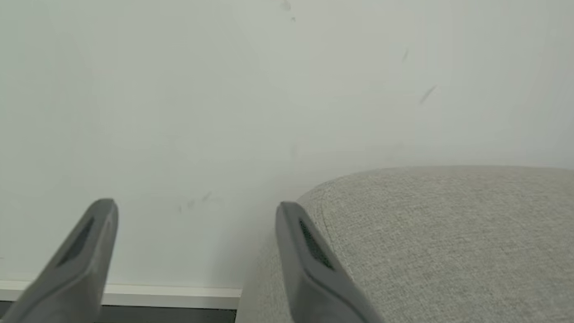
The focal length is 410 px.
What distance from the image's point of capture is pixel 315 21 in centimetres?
37.4

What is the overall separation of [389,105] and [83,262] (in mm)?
385

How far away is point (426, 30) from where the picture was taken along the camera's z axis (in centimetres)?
39.7

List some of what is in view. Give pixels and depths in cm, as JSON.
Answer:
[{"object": "seat", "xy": [501, 286], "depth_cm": 19.7}]

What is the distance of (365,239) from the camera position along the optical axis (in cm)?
23.6

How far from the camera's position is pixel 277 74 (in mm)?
391

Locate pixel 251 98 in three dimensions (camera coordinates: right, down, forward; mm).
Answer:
(-36, -62, 396)

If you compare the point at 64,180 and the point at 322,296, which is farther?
the point at 64,180

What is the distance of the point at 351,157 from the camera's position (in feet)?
1.48

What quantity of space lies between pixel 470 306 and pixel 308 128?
262mm

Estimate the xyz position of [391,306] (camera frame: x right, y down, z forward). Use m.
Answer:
(0.047, 0.067, 0.194)

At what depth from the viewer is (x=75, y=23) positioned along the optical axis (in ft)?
1.09

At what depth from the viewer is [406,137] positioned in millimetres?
450

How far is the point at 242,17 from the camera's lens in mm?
359

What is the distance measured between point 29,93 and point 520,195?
1.313 feet

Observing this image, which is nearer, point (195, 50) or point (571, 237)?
point (571, 237)

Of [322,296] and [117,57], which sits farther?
[117,57]

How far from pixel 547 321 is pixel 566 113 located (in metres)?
0.35
